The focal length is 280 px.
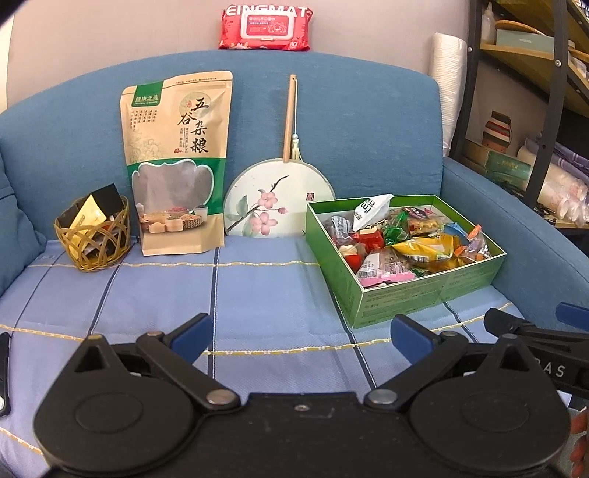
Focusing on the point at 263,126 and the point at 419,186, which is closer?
the point at 263,126

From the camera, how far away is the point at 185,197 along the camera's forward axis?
0.38 m

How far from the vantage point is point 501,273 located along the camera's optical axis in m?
0.37

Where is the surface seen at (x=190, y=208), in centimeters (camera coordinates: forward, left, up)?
(38.7, 17.0, 6.6)

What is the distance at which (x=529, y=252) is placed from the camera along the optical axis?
1.031ft

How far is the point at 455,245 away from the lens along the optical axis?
34.8cm

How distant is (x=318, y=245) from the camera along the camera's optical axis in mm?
411

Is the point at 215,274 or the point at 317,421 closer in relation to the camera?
the point at 317,421

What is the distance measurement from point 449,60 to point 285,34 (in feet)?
1.18

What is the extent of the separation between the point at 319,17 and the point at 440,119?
1.088 feet

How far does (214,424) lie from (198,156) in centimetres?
39.3

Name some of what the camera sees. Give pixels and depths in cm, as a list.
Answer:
- sofa seat [265,305]: 34.2 cm

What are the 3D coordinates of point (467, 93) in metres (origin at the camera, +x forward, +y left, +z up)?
(0.490, -0.400, 0.384)

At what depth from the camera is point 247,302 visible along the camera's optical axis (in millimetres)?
342

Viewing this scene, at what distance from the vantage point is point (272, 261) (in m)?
0.42

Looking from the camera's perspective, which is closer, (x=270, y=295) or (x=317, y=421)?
(x=317, y=421)

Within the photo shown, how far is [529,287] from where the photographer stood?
12.37 inches

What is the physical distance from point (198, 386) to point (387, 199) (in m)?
0.40
